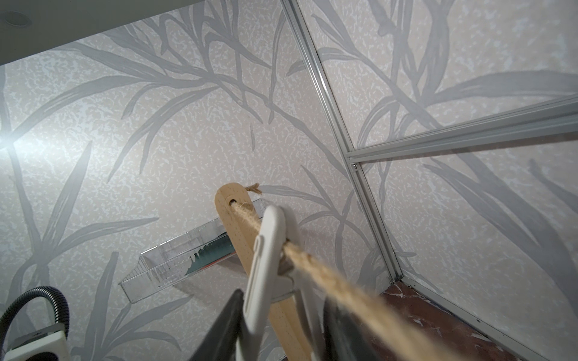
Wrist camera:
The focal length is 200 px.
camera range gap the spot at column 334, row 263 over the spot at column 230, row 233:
49.0 centimeters
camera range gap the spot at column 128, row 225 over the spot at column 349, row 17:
9.8 centimeters
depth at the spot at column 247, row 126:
59.3 centimeters
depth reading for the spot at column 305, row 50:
60.1 centimeters
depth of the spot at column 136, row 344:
54.9 centimeters
